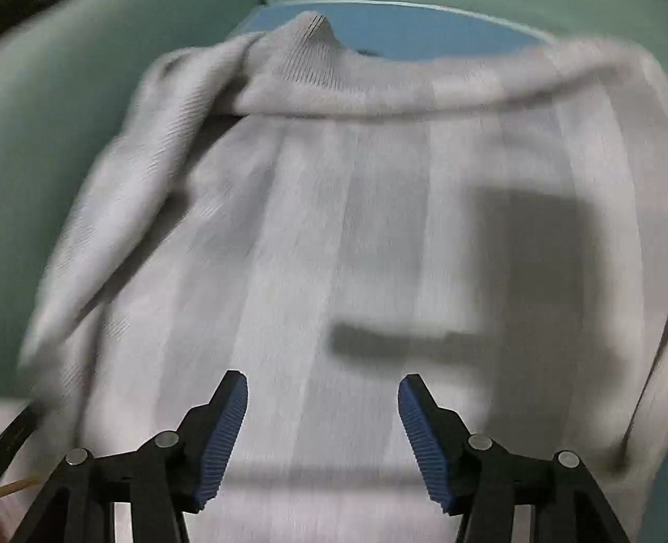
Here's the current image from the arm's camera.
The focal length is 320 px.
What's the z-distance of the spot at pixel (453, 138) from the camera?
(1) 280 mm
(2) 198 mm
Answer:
2
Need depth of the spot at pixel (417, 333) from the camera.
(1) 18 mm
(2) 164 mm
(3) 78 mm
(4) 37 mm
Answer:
2
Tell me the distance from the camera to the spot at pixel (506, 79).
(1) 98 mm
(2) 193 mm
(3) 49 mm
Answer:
2
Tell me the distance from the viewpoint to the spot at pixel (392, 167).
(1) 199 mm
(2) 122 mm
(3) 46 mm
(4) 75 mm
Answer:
1
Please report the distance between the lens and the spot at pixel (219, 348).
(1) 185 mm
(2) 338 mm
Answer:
1
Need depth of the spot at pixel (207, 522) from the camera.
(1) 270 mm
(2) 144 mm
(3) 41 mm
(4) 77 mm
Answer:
2
